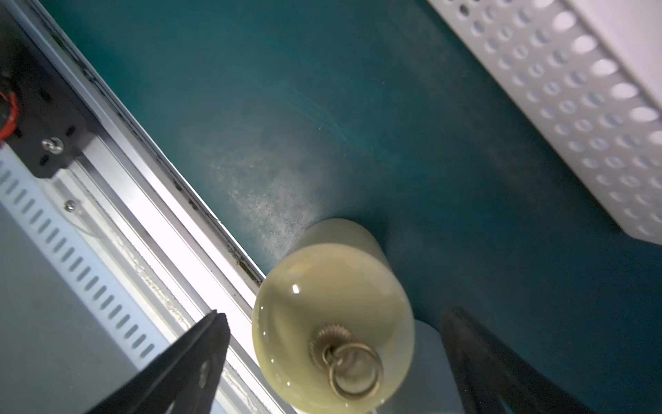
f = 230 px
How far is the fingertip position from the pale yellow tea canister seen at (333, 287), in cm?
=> Estimated at 1.7 cm.
